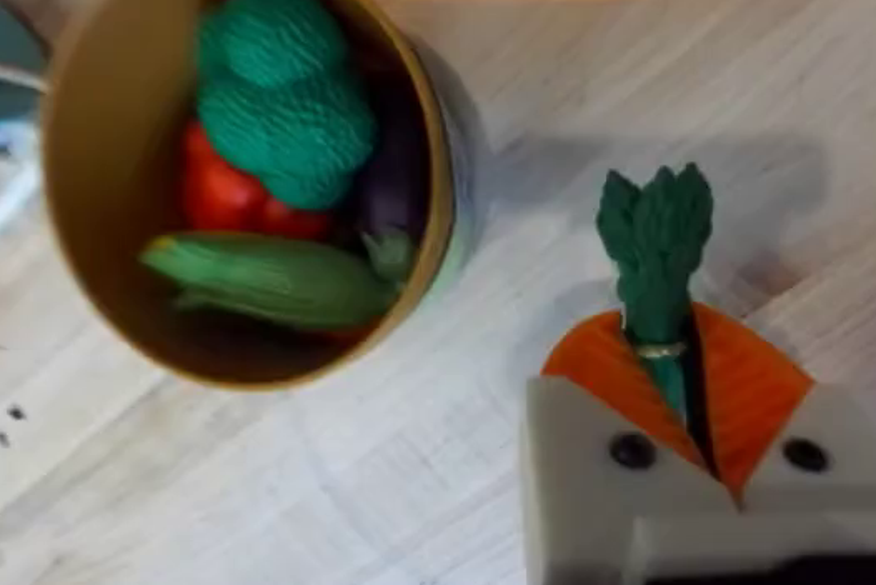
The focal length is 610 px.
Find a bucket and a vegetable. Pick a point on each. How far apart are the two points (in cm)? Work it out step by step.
Bucket: pixel (122, 75), depth ≈ 21.2 cm
Vegetable: pixel (297, 284), depth ≈ 22.1 cm
Gap across the image ≈ 9.3 cm
Depth gap = 22.1 − 21.2 = 0.9 cm
Distance = √(gap across the image² + depth gap²) = √(9.3² + 0.9²) = 9.3 cm
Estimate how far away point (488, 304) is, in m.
0.285
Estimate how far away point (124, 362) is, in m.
0.323
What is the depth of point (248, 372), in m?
0.212
